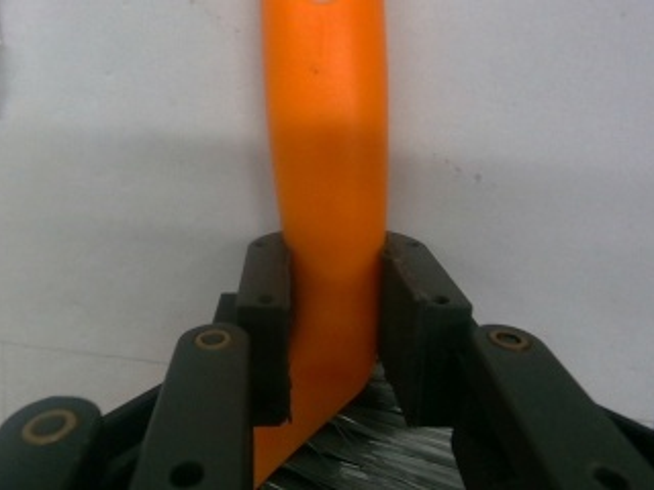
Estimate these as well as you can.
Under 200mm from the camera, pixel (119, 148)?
Yes
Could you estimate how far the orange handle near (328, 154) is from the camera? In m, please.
0.078m
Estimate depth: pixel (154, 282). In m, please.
0.107m
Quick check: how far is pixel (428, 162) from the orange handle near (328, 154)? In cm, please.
3.5cm
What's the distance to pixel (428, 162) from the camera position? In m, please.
0.104m
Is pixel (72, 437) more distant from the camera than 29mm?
Yes
